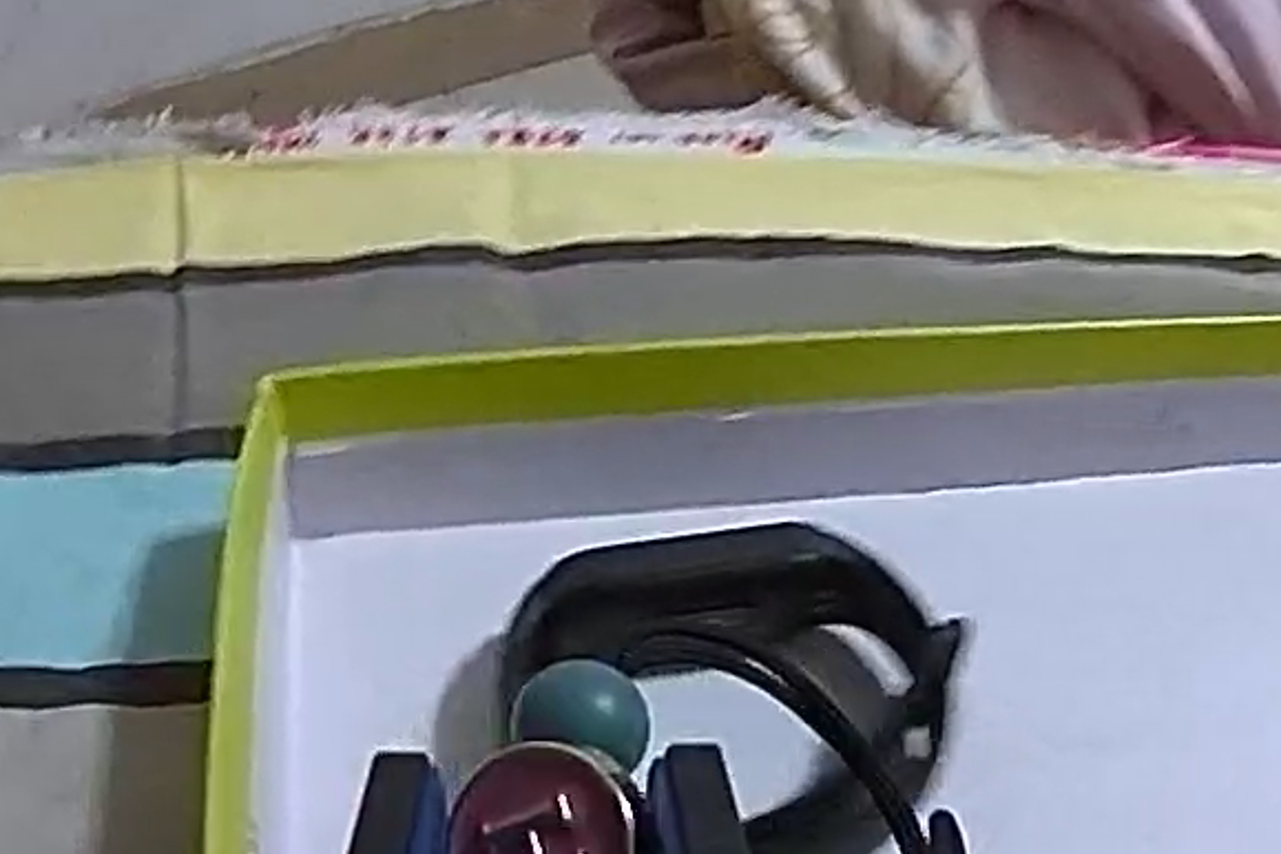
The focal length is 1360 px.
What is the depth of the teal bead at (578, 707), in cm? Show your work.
Real size ~ 1.4 cm
Edges: (520, 689), (651, 731)
Size in the image = sqrt((651 - 520)**2 + (731 - 689)**2) = 138 px
Depth = focal length * real size / size in the image = 1360 * 1.4 / 138 = 13.8 cm
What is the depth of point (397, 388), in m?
0.206
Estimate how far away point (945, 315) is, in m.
0.269
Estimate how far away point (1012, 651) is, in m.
0.205
